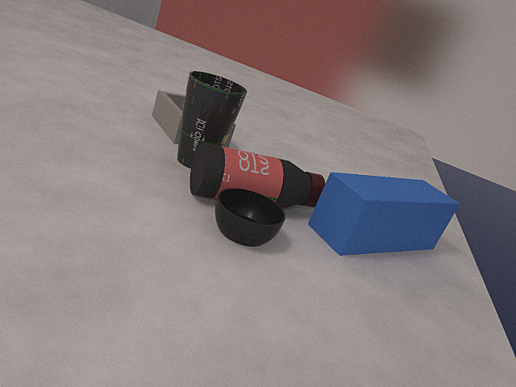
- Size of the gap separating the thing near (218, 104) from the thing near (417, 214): 9.7 centimeters
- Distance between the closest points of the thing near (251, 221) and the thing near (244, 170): 0.4 centimeters
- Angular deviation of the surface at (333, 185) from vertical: 0°
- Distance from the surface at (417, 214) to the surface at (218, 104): 18.9 centimeters
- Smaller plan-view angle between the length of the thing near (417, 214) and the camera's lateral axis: 31°
